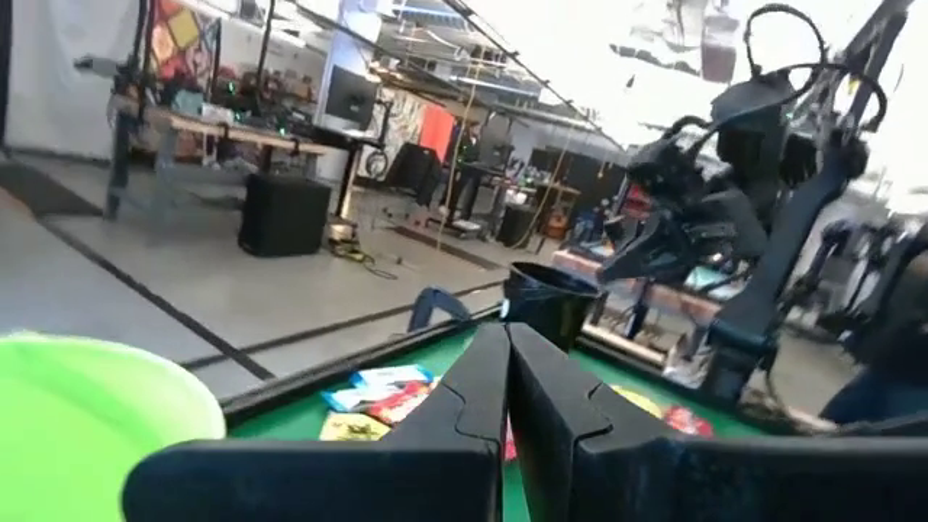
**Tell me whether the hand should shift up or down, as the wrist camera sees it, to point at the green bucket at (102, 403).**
Down

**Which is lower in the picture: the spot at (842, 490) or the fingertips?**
The spot at (842, 490)

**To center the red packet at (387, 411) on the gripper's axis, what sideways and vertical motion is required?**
Left 8.4 centimetres and down 21.7 centimetres

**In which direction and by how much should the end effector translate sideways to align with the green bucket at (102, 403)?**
Left 19.7 centimetres

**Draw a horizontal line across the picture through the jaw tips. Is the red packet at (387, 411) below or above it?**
Below

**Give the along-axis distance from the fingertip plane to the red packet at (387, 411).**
26.2 centimetres

